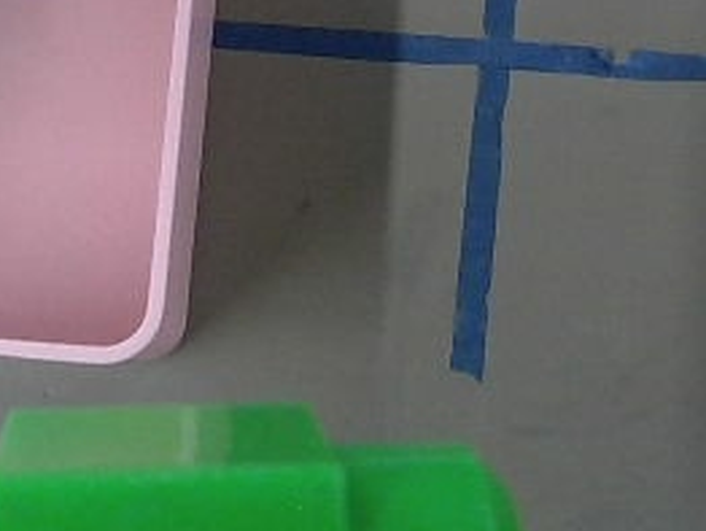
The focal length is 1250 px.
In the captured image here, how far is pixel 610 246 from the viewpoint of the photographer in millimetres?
408

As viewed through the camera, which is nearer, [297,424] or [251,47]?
[297,424]

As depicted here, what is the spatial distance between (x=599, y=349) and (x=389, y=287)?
0.216 feet

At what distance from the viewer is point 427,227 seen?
1.342ft

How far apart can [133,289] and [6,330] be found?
0.04 metres

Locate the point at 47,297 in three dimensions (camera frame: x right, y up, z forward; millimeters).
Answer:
(-100, -11, 404)

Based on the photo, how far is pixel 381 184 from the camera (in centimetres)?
41.1

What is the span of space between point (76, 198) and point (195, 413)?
264 mm

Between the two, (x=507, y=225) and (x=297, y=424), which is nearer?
(x=297, y=424)

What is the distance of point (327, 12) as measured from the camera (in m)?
0.42

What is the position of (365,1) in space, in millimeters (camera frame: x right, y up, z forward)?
(4, 88, 420)

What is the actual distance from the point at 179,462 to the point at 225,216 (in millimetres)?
277

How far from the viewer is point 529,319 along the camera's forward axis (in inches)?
15.94

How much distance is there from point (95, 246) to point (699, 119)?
0.644ft

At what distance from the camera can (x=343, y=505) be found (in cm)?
13.4

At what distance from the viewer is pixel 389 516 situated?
5.57 inches

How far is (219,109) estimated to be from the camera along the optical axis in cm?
41.4

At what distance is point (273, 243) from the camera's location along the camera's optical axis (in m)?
0.41

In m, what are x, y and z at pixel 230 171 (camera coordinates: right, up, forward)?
(-0.040, 0.031, 0.411)

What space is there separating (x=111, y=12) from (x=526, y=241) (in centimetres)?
15.7
